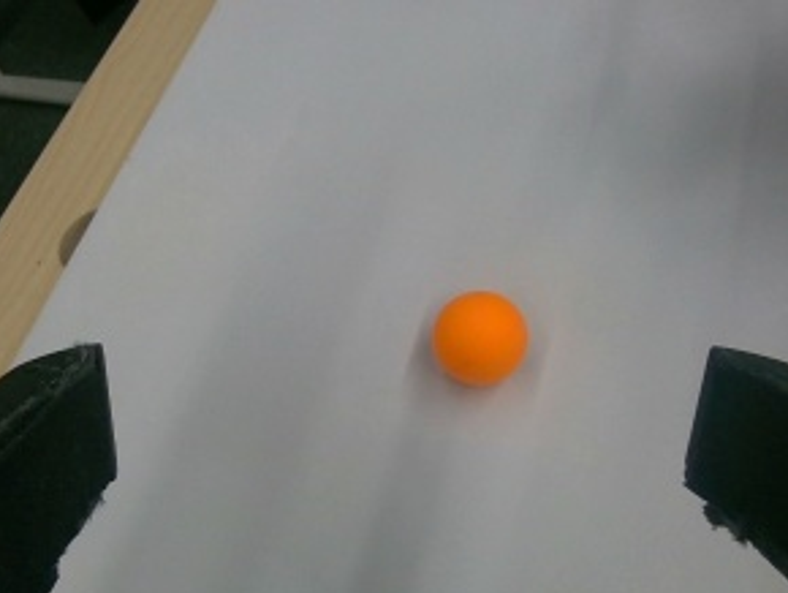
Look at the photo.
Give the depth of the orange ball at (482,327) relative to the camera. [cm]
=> 23.9 cm
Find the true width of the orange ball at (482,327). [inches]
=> 1.5 in
